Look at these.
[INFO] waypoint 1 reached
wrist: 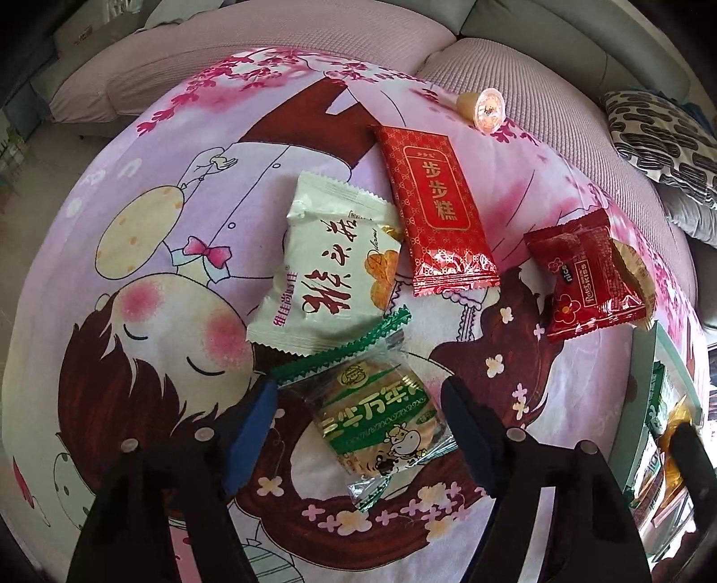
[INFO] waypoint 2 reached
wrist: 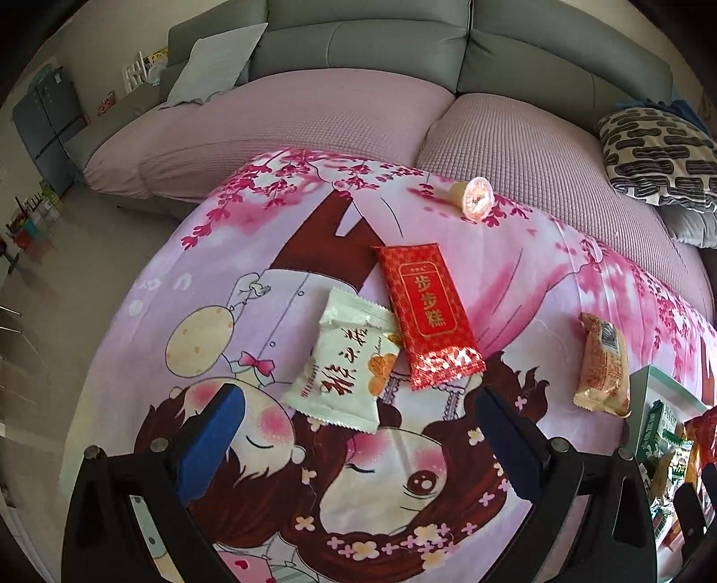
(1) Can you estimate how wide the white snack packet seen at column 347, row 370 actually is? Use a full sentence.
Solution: To grasp the white snack packet seen at column 347, row 370, the gripper must open about 52 millimetres.
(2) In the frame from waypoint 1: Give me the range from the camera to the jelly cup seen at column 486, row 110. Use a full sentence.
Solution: The distance between the lens and the jelly cup seen at column 486, row 110 is 176 millimetres.
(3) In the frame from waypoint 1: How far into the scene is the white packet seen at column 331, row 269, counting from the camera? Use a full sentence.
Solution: The white packet seen at column 331, row 269 sits 116 millimetres from the camera.
